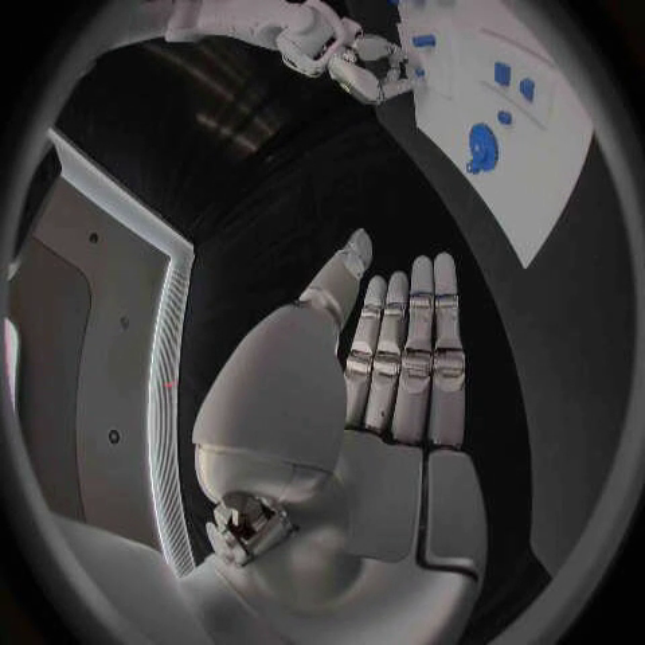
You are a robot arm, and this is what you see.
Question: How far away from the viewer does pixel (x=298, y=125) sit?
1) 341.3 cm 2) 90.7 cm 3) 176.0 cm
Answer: 2)

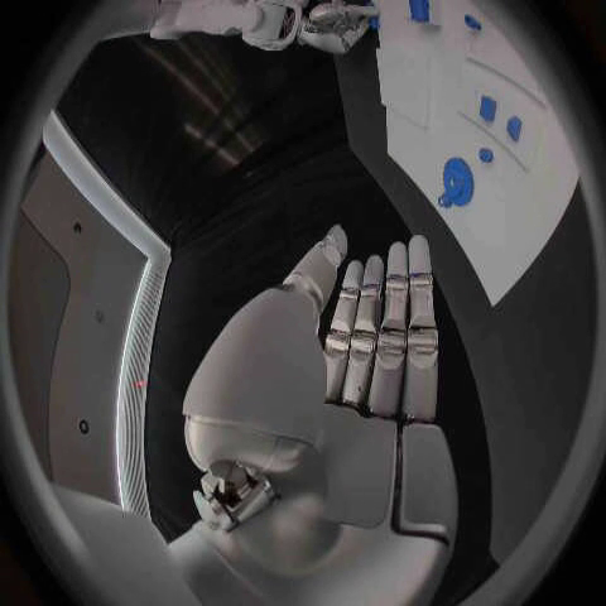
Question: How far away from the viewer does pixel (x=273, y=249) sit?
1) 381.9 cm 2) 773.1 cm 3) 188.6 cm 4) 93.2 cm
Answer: 4)

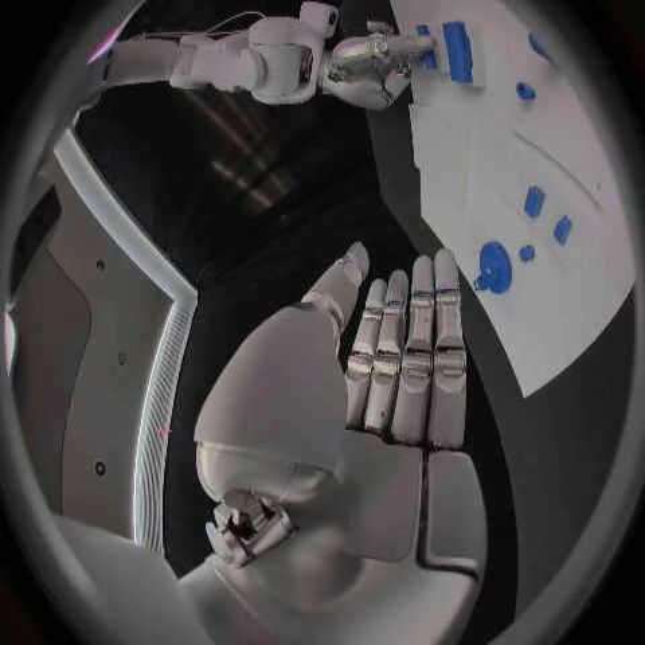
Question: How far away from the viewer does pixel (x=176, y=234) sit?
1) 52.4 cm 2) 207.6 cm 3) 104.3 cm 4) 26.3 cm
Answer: 3)

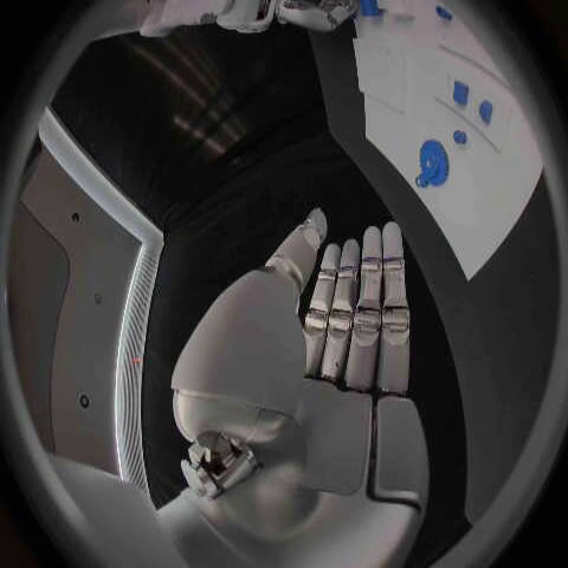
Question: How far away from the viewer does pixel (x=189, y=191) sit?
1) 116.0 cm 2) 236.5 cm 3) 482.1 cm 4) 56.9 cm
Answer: 1)

